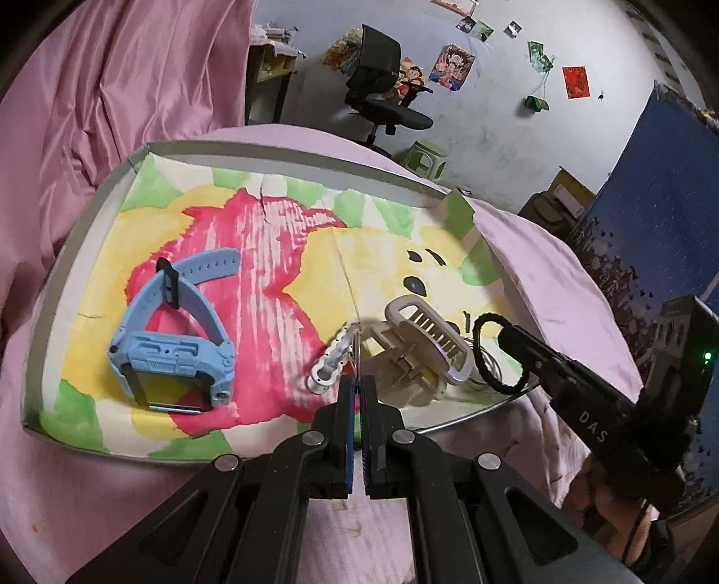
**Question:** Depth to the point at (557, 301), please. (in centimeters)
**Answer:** Around 35.1 cm.

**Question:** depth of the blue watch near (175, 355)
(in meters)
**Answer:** Around 0.081 m.

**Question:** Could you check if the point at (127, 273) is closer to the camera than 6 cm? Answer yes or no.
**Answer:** No.

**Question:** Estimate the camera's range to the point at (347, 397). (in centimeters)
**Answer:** Around 10.4 cm.

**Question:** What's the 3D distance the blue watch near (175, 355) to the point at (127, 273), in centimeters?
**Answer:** Around 10.0 cm.

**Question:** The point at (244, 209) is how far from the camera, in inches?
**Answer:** Around 7.8 in.

